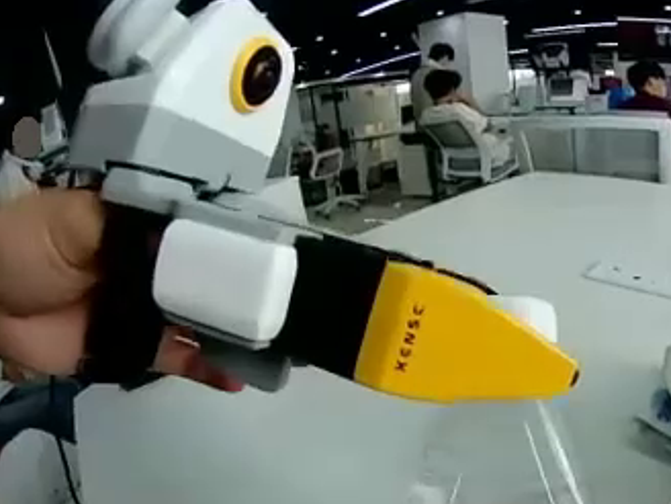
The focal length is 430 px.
What depth would a depth sensor at the camera report for the white table at <230, 445> in inches? A rough figure will do. 14
What's the depth of the point at <213, 27> in this frame in inches? A rough figure will do. 5
how far away is the point at <555, 359> from the camera in this shot
I need it in inches. A rough figure will do. 4
Compute the depth of the point at <336, 179> in camera coordinates. I need it in inches. A rough figure will do. 192
Quick one: depth of the point at <545, 246> in inches? A rough figure will do. 23
Where along the depth axis is the point at <219, 474>, counting from the camera in inches? A rough figure will do. 12
At what distance from the camera does the point at <252, 439> appear in inches? A rough figure will do. 14
